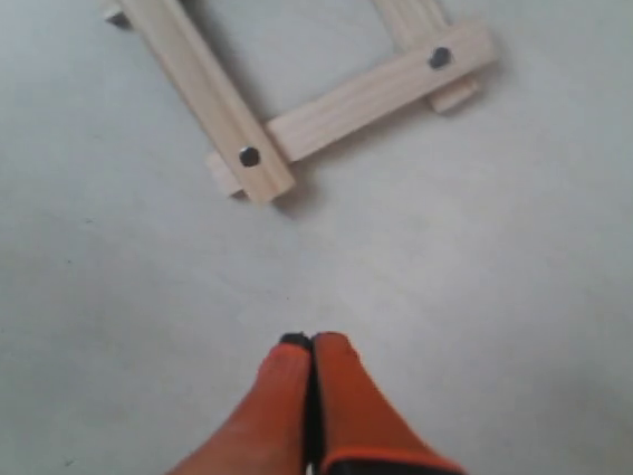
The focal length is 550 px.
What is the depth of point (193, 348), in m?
0.23
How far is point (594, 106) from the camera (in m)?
0.21
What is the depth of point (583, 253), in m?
0.23
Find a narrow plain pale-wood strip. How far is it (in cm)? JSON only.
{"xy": [153, 9], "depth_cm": 19.0}
